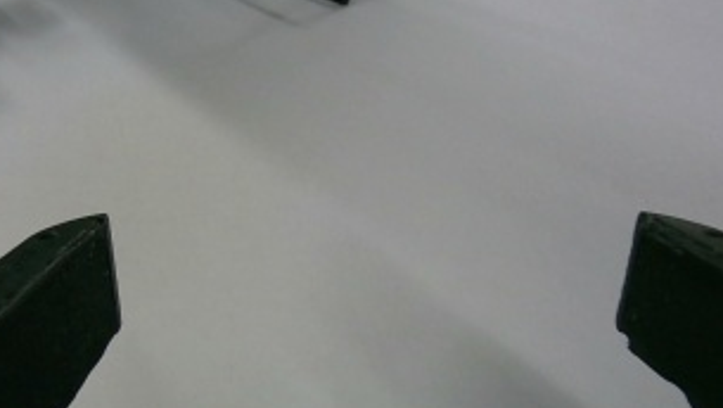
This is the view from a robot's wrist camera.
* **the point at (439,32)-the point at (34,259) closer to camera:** The point at (34,259)
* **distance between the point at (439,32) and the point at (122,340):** 19 cm
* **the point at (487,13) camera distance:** 25 cm
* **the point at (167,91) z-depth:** 26 cm
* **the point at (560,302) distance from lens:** 15 cm
